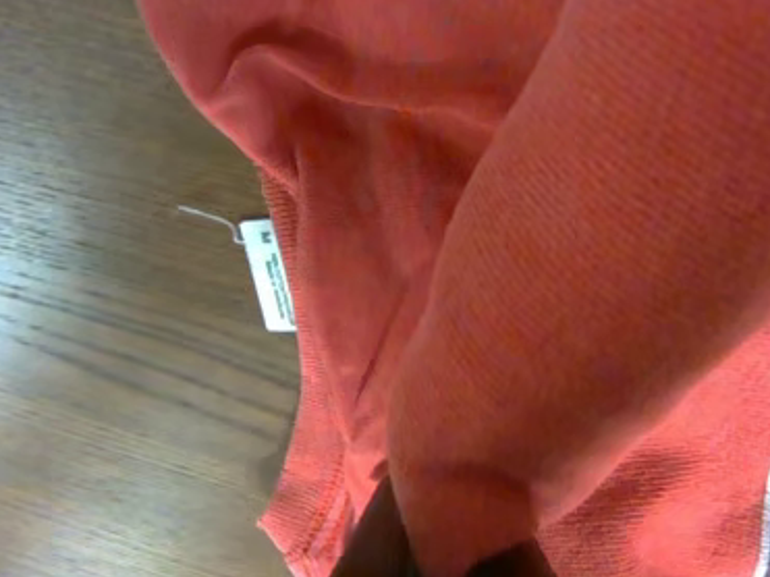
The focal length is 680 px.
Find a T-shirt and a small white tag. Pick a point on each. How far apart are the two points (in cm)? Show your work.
T-shirt: at (696, 243), depth ≈ 7.2 cm
Small white tag: at (258, 231), depth ≈ 17.3 cm
Gap across the image ≈ 7.4 cm
Depth gap = 17.3 - 7.2 = 10.1 cm
Distance = √(gap across the image² + depth gap²) = √(7.4² + 10.1²) = 12.5 cm
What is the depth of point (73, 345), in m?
0.202
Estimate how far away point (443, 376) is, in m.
0.081
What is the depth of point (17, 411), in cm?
21.9
